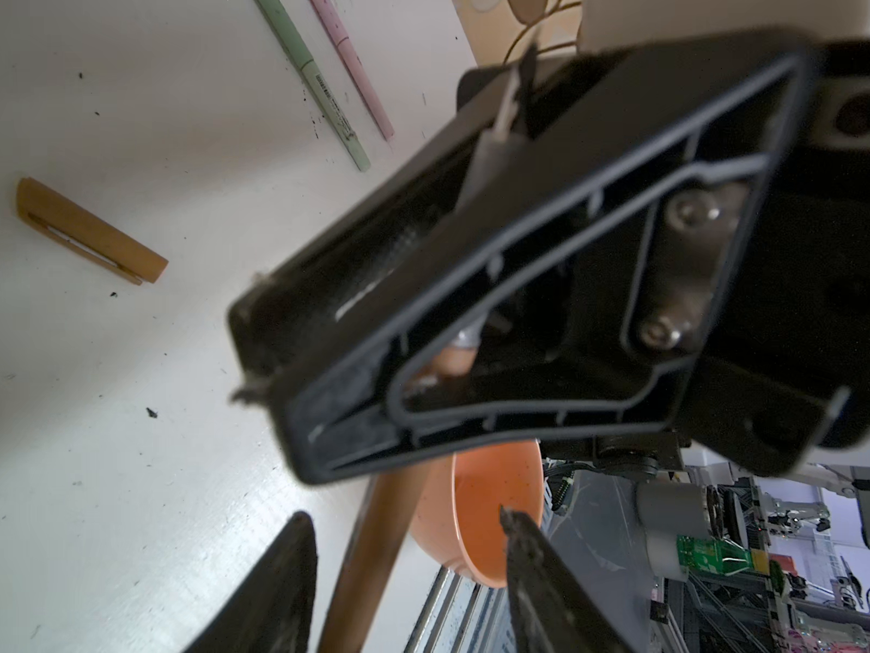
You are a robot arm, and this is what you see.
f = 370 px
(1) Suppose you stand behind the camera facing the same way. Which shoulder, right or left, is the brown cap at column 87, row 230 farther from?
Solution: right
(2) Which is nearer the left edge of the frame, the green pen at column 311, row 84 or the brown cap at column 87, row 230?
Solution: the brown cap
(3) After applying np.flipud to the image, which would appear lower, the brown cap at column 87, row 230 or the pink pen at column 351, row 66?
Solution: the pink pen
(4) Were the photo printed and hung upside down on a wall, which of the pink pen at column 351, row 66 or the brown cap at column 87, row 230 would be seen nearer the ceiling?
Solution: the brown cap
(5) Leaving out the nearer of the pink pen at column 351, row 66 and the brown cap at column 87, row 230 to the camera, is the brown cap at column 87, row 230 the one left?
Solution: no
